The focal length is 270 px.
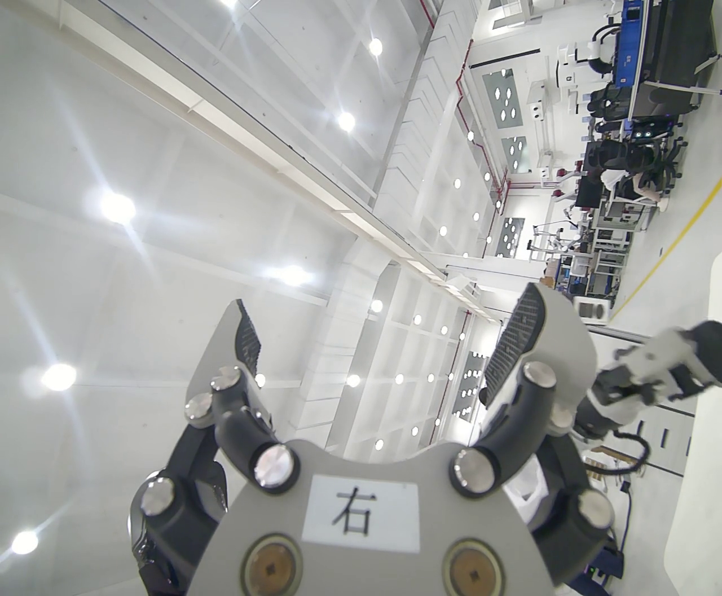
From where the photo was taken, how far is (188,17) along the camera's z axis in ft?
12.64

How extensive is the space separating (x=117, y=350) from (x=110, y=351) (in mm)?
92

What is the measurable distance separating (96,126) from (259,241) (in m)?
2.86

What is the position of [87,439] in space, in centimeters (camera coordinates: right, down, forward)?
(-446.2, 256.9, 384.4)

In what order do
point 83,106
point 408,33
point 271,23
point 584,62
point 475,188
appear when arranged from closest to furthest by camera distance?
point 584,62
point 83,106
point 271,23
point 408,33
point 475,188

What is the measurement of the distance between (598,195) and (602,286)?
2.19 m

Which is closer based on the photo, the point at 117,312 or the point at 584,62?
the point at 584,62

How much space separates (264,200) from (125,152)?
2185mm

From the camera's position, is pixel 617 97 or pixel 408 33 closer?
pixel 617 97

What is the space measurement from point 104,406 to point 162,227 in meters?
3.07

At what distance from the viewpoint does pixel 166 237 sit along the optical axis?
13.899ft

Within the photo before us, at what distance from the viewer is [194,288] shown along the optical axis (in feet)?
15.03

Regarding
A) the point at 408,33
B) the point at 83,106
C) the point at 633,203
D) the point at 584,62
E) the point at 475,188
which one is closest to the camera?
the point at 584,62

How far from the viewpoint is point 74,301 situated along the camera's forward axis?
3591 millimetres

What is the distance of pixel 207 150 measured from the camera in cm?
442.7

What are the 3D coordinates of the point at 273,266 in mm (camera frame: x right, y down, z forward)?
(-1778, -313, 5362)

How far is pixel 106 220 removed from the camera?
3.72 meters

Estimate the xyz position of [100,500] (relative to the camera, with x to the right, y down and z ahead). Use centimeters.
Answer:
(-455.5, 380.2, 398.1)

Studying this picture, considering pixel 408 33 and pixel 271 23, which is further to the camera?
pixel 408 33

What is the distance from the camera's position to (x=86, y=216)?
355.5cm

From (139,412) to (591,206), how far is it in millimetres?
8356

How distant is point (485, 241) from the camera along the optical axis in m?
8.49

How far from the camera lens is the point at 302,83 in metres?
5.23
